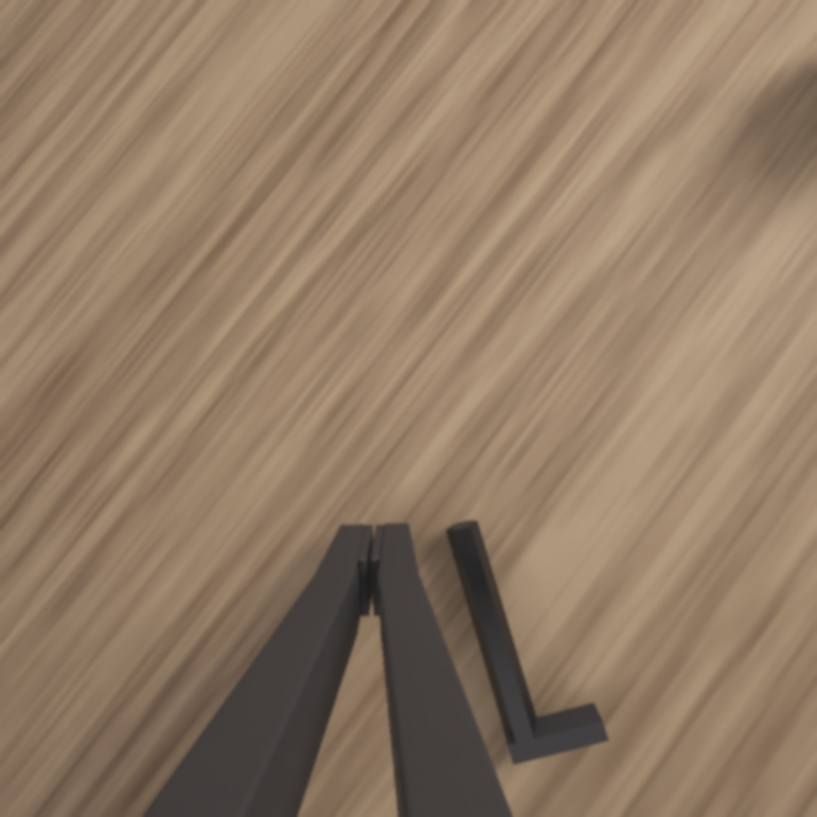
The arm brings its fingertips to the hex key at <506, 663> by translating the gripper 0.03 m right, 0.02 m down and 0.01 m back.
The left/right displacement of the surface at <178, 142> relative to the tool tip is 0.07 m left.
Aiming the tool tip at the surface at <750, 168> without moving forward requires 0.11 m right and 0.10 m up.
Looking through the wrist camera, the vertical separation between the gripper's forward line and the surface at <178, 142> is 0.12 m up.
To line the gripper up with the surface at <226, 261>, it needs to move 0.05 m left.
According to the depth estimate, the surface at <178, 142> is 0.14 m from the camera.
